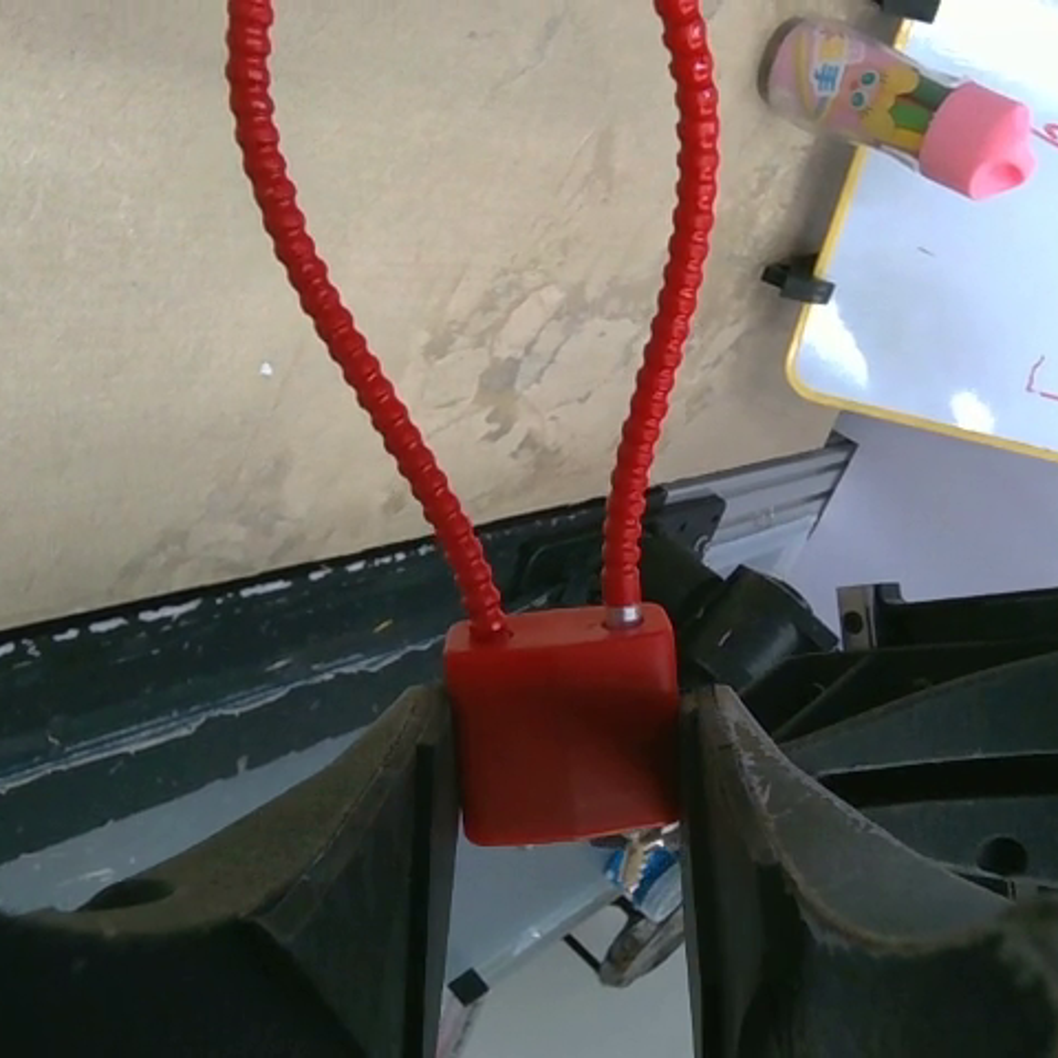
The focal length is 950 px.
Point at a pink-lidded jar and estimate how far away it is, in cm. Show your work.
Location: (838, 82)
Endpoints: (767, 50), (1032, 164)
Apparent size = √((1032 - 767)² + (164 - 50)²) = 288 px
Physical size ≈ 13.4 cm
Depth = focal length · physical size / apparent size = 950 · 13.4 / 288 = 44.2 cm
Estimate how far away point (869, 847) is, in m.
0.08
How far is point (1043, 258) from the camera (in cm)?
53.1
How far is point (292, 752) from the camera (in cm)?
47.5
